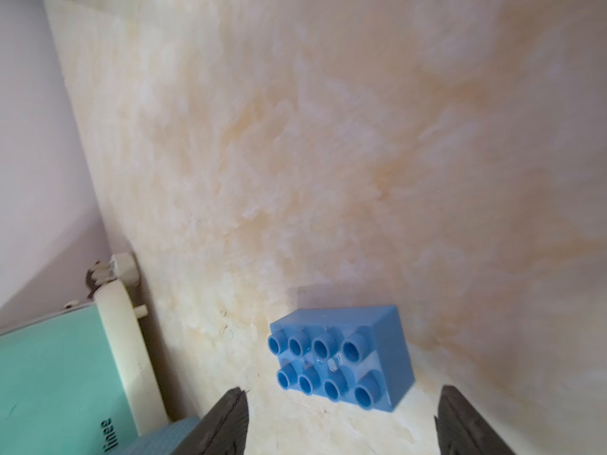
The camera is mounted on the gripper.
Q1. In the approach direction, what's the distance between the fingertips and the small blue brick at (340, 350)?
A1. Still 0.015 metres.

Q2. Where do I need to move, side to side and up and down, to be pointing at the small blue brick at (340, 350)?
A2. 0.001 metres to the right and 0.009 metres up, roughly.

